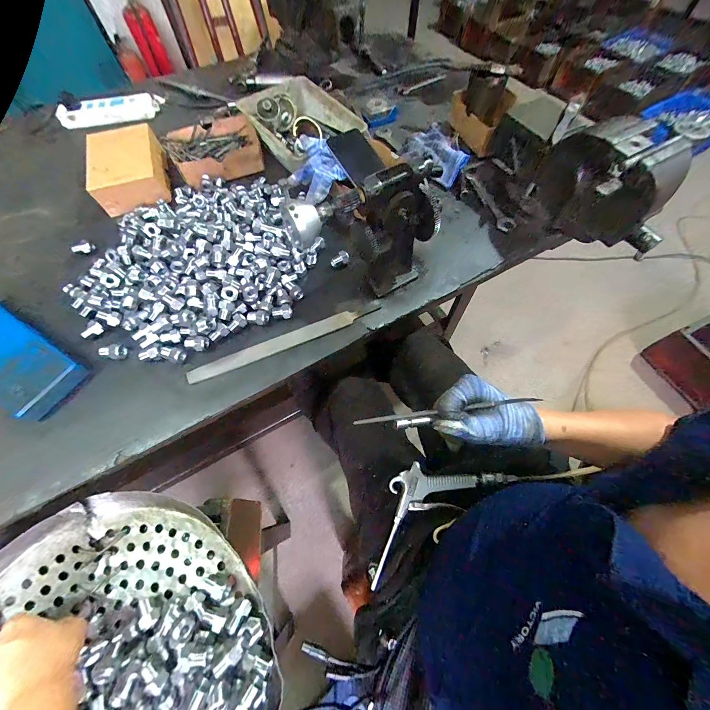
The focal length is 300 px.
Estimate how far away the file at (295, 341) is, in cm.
44.7
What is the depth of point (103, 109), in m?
0.685
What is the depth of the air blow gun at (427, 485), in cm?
43.6
